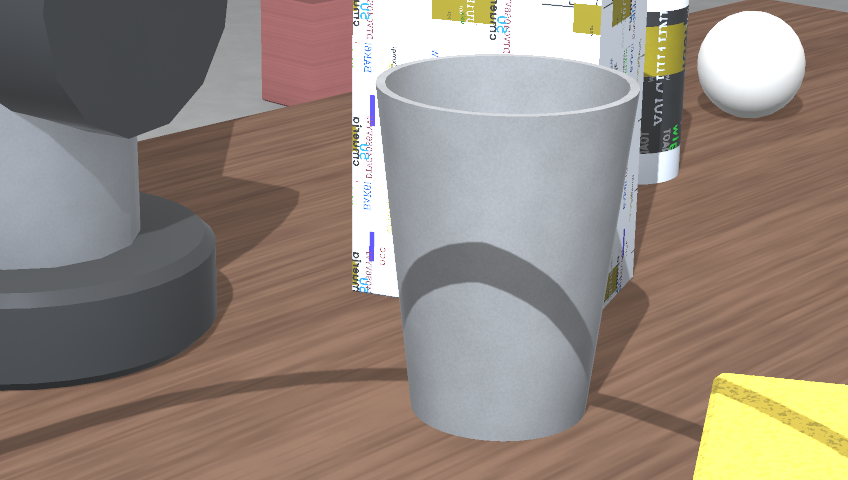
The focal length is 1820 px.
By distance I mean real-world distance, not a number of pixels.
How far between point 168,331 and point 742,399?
8.16 inches

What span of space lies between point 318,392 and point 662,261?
0.19 meters

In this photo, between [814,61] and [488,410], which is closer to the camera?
[488,410]

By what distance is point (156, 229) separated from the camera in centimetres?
67.0

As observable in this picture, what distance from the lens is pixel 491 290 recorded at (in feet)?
1.84

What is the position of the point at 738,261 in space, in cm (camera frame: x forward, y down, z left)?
(75.3, 0.9, -13.0)

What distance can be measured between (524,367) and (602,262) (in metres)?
0.04

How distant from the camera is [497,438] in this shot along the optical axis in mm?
582

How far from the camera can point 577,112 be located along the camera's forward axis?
21.29 inches

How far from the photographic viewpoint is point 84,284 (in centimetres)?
61.3

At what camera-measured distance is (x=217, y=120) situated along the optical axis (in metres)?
3.33

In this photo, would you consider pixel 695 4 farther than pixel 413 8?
Yes

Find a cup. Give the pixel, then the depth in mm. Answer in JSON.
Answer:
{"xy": [503, 232], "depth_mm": 551}

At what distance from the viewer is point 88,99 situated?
592 millimetres

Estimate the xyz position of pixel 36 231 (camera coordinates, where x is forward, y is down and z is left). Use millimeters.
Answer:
(624, -3, 133)

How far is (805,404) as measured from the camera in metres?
0.54

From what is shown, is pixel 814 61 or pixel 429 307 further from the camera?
pixel 814 61

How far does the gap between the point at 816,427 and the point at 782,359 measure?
0.435 ft
